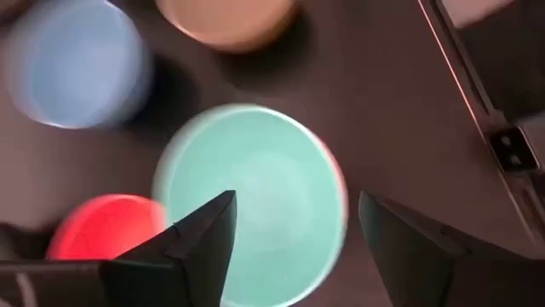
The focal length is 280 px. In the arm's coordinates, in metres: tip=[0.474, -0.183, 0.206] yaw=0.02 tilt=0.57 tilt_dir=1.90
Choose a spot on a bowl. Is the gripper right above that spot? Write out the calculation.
Bowl: at (243, 149)
Going straight down, the gripper lands at: (319, 207)
Error right in the picture ~ -0.053 m
Error up in the picture ~ 0.044 m
Picture right, in the arm's axes = (cos(yaw), sin(yaw)) = (cos(0.02), sin(0.02)) = (1.000, 0.020)
Picture up, in the arm's axes = (-sin(yaw), cos(yaw)) = (-0.020, 1.000)
Move = error right * picture right + error up * picture up = -0.053 * (1.000, 0.020) + 0.044 * (-0.020, 1.000) = (-0.054, 0.043) m
Target = tip + move = (0.474, -0.183) + (-0.054, 0.043) = (0.420, -0.140) m
Distance to move = sqrt((-0.054)**2 + 0.043**2) = 0.069 m
Lined up (within 0.02 m)? 0.069 >= 0.02, so no
